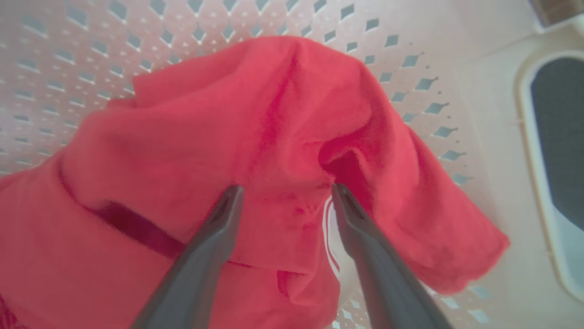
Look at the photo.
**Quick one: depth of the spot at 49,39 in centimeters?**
8.6 centimeters

